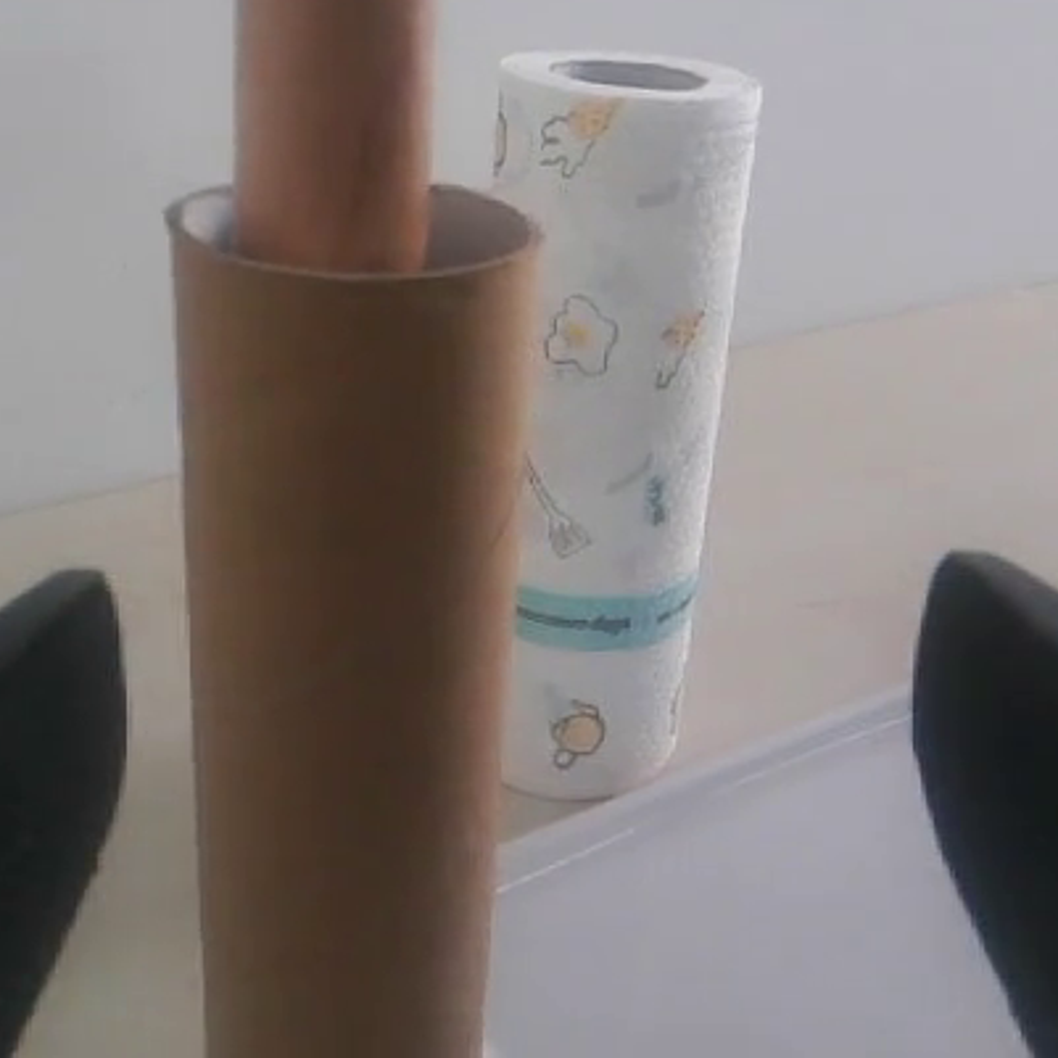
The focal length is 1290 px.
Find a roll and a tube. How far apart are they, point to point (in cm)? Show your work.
Roll: at (634, 399), depth ≈ 39.5 cm
Tube: at (357, 637), depth ≈ 16.8 cm
Offset across the image ≈ 6.1 cm
Depth offset = 39.5 − 16.8 = 22.7 cm
Distance = √(offset across the image² + depth offset²) = √(6.1² + 22.7²) = 23.5 cm
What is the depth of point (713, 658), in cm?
52.2
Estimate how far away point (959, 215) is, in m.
0.830
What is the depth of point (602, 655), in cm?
42.8
